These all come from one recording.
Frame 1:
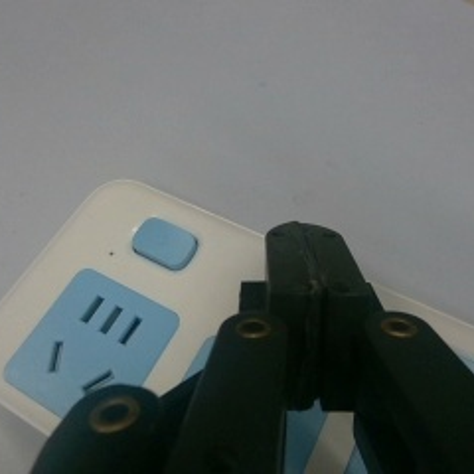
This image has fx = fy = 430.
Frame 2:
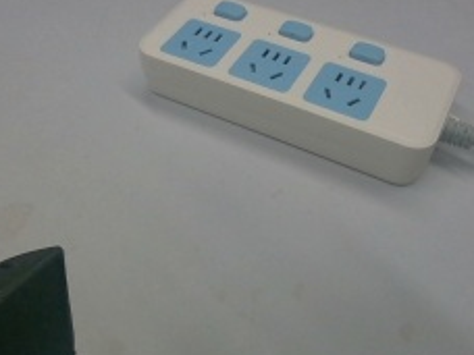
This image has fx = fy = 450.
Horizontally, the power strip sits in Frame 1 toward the left.
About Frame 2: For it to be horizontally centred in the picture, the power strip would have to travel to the left.
